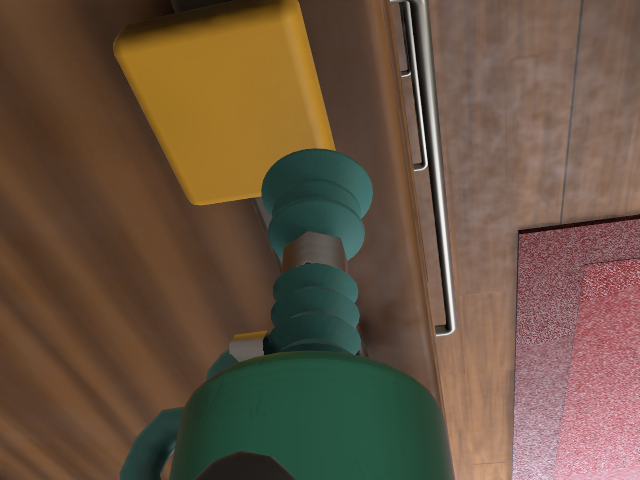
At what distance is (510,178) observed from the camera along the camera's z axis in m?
1.390

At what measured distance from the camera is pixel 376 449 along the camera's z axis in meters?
0.064

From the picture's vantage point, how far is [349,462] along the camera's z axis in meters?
0.062

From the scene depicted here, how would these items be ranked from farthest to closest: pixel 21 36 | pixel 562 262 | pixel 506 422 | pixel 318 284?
pixel 506 422 → pixel 562 262 → pixel 21 36 → pixel 318 284

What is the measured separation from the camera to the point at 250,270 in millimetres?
249

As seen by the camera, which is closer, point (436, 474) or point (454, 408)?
point (436, 474)

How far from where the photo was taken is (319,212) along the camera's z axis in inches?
4.27

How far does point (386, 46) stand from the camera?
0.177 meters

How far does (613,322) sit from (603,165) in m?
0.627

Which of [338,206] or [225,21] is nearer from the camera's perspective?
[338,206]

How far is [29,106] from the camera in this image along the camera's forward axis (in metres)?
0.194

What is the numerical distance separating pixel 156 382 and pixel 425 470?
0.919 feet

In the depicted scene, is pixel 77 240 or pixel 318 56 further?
pixel 77 240

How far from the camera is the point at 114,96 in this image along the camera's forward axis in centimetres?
19.0

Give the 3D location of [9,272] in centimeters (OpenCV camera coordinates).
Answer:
(-14.4, 1.5, 25.7)

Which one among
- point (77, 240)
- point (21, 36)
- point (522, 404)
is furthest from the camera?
point (522, 404)

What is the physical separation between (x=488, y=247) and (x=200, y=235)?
142.6 centimetres

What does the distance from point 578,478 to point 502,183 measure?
1.815 m

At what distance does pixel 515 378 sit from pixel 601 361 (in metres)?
0.288

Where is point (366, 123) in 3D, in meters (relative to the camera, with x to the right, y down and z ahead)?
(0.016, -0.041, 0.194)

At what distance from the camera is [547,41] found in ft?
3.748

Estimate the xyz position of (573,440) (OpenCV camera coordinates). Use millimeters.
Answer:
(1043, 825, 2279)

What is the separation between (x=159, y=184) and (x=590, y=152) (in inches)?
52.41
